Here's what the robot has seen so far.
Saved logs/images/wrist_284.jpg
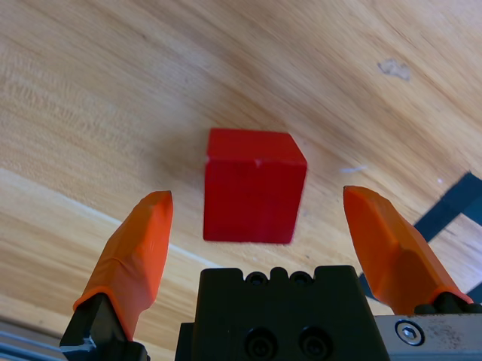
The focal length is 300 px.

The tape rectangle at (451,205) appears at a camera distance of 6.9 inches.
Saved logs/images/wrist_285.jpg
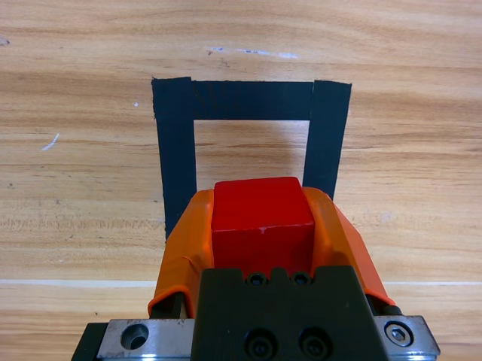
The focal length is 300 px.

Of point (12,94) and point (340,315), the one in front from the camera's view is point (340,315).
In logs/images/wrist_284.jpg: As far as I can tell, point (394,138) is 6.1 inches from the camera.
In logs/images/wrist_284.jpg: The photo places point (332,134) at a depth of 6.0 inches.
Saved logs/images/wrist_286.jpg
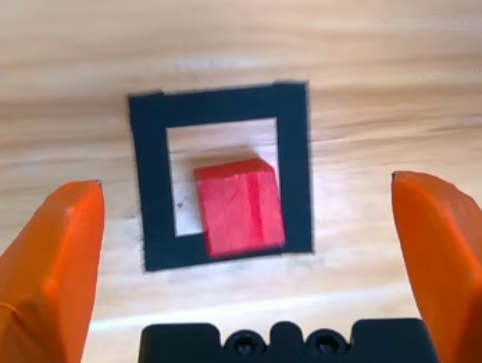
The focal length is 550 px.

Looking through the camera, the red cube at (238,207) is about 11.2 inches away.
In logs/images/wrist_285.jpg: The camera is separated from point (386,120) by 6.3 inches.
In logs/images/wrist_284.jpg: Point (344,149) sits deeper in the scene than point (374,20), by 1.1 inches.
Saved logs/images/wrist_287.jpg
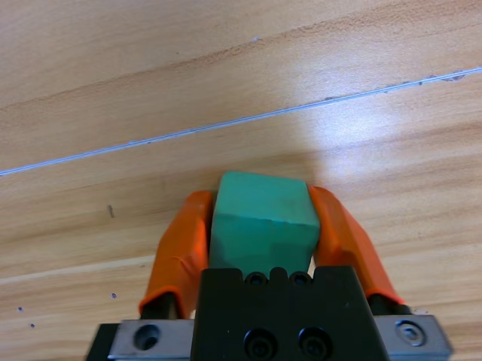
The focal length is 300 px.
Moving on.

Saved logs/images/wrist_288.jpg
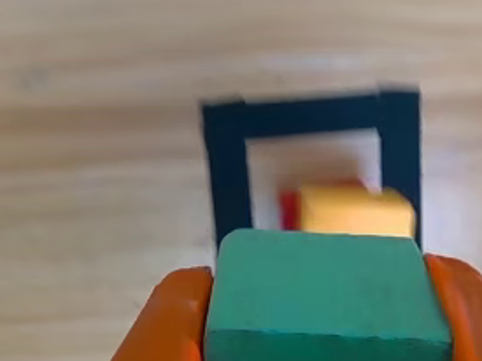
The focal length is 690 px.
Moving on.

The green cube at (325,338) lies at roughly 4.3 inches from the camera.
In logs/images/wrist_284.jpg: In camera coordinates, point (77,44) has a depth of 5.0 inches.
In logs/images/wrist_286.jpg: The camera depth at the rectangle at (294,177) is 12.7 inches.
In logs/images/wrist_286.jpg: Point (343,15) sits 12.2 inches from the camera.
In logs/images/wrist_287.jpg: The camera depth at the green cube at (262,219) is 4.3 inches.
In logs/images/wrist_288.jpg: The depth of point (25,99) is 13.2 inches.
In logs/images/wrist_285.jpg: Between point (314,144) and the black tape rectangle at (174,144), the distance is 3.0 inches.
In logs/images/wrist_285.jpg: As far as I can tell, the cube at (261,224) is 4.3 inches from the camera.
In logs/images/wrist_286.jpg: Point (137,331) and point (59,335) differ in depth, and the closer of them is point (59,335).
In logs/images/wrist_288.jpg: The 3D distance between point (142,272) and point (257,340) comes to 9.5 inches.
